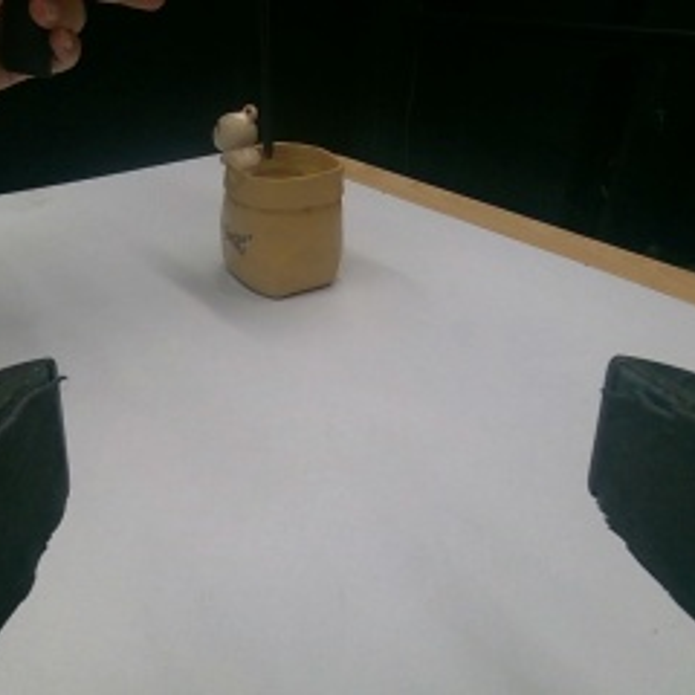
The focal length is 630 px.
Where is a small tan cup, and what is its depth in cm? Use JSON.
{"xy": [282, 227], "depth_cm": 37.0}
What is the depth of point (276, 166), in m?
0.414
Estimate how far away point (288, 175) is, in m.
0.415
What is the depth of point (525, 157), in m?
1.511
